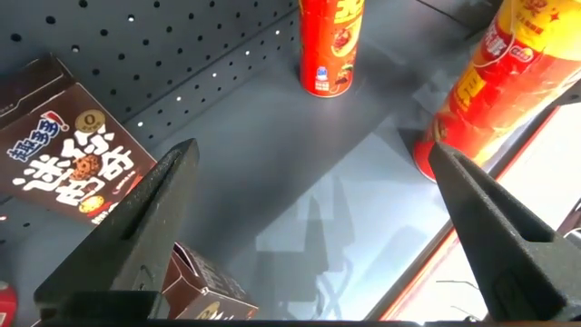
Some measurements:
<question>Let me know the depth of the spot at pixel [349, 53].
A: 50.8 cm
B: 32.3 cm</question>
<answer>B: 32.3 cm</answer>
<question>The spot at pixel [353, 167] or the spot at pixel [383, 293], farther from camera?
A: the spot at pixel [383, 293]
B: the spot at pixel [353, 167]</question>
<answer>B: the spot at pixel [353, 167]</answer>
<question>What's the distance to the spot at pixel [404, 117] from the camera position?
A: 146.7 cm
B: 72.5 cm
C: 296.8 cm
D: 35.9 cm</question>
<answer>D: 35.9 cm</answer>
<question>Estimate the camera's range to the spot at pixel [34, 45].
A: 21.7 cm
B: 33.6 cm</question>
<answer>A: 21.7 cm</answer>
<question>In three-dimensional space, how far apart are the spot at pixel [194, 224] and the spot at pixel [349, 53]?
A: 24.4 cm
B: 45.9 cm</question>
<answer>A: 24.4 cm</answer>
